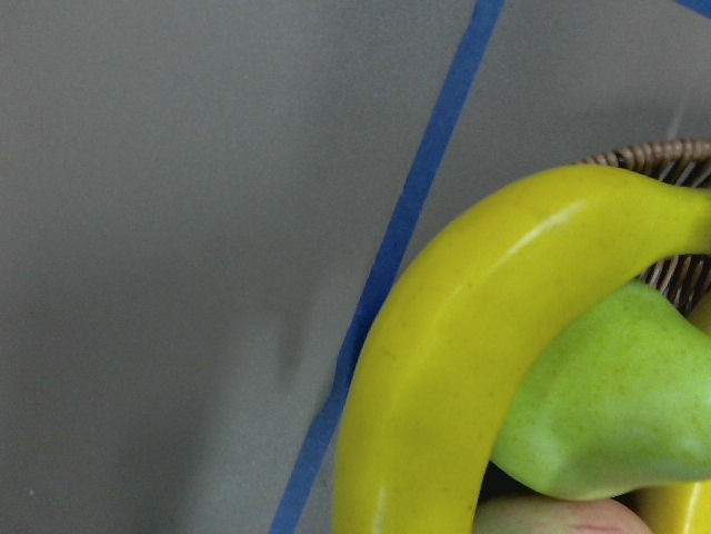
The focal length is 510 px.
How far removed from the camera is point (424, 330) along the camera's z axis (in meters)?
0.127

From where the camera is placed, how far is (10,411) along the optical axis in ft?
0.656

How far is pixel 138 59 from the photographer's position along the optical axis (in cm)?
18.3

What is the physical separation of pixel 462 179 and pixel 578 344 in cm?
8.4

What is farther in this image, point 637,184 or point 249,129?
point 249,129

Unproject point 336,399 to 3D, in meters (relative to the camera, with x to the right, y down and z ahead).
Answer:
(-0.008, 0.055, 0.210)

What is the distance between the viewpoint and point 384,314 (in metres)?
0.140

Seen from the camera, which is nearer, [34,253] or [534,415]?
[534,415]

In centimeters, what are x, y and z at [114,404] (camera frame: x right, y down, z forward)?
(-9.6, 5.5, 20.3)

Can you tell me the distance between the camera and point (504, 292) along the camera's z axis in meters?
0.126

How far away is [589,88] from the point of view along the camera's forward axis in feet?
0.651

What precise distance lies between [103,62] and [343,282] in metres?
0.118

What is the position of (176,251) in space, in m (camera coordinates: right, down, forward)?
(-0.068, -0.005, 0.195)

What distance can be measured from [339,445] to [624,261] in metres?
0.090

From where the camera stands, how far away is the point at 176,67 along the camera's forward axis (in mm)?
185

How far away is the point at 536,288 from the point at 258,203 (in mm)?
110

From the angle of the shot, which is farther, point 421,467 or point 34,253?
point 34,253

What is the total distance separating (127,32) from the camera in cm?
18.1

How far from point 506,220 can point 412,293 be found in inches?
1.17

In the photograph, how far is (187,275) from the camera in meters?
0.197

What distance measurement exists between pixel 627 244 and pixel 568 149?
8.2 cm
